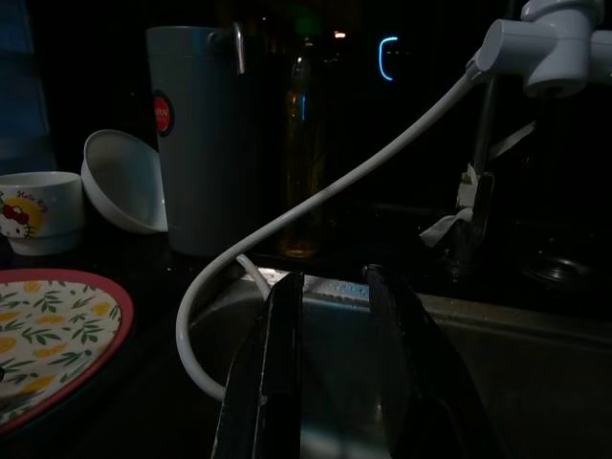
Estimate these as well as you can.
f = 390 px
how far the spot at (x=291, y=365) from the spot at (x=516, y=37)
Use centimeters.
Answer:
approximately 22.9 cm
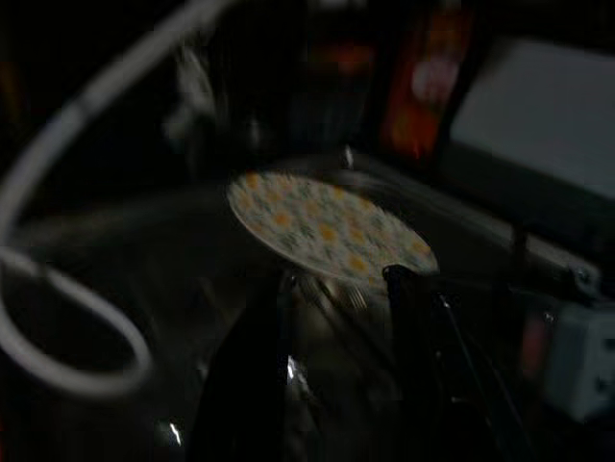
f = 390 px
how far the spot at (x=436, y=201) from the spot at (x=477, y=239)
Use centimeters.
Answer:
approximately 8.0 cm
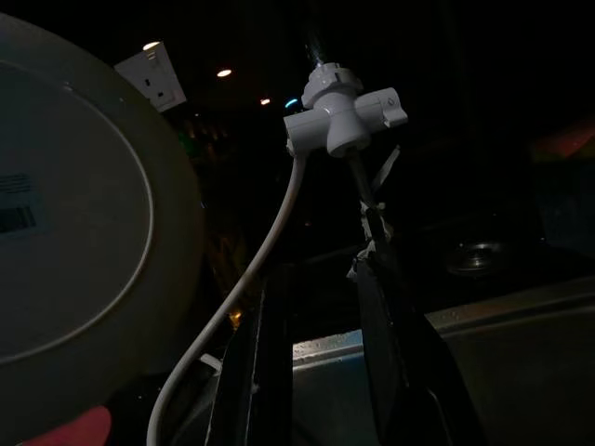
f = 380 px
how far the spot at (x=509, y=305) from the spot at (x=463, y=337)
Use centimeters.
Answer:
approximately 5.9 cm
